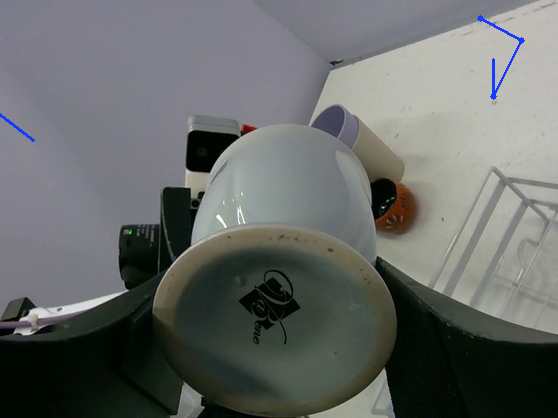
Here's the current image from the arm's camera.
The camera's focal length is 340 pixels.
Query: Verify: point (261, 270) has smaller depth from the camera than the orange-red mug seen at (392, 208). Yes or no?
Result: Yes.
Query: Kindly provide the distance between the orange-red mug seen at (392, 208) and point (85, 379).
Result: 46.1 centimeters.
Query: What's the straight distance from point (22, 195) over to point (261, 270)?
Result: 72.2 centimeters.
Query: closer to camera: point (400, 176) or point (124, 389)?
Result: Point (124, 389).
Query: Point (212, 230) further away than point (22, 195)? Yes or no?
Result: No.
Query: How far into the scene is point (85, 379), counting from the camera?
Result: 6.2 centimeters.
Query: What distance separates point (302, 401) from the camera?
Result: 9.7 centimeters.
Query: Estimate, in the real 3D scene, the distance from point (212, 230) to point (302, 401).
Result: 5.7 centimeters.
